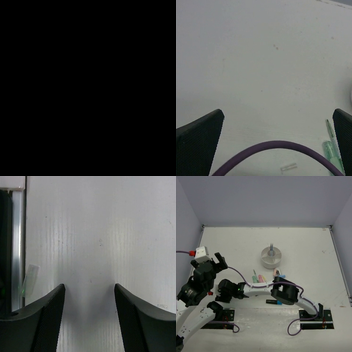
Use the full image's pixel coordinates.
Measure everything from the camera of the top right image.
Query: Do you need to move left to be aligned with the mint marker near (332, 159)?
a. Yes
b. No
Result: b
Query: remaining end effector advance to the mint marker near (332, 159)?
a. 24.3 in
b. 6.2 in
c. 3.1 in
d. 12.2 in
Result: c
